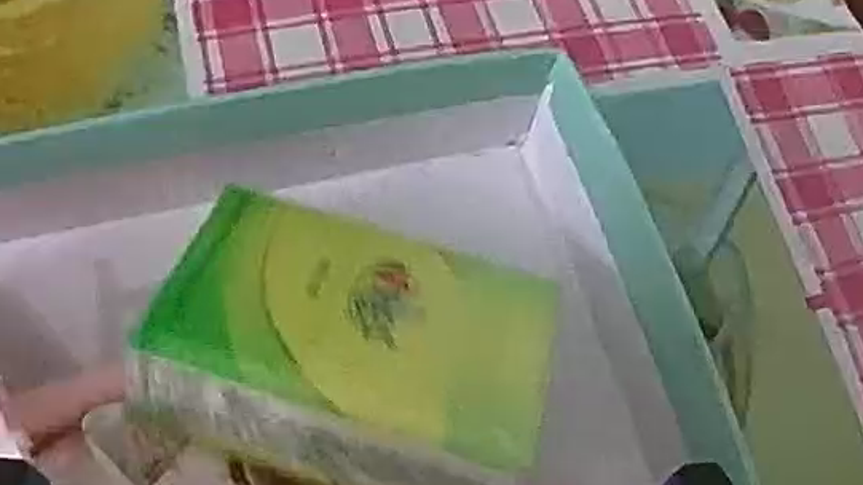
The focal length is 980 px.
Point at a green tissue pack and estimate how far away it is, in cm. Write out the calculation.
Location: (367, 362)
Endpoints: (153, 297), (543, 417)
Size in pixels = √((543 - 153)² + (417 - 297)²) = 408 px
Physical size ≈ 6.5 cm
Depth = focal length · physical size / size in pixels = 980 · 6.5 / 408 = 15.6 cm
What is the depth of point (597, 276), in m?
0.18
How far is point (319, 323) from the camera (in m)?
0.16
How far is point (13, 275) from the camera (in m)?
0.18
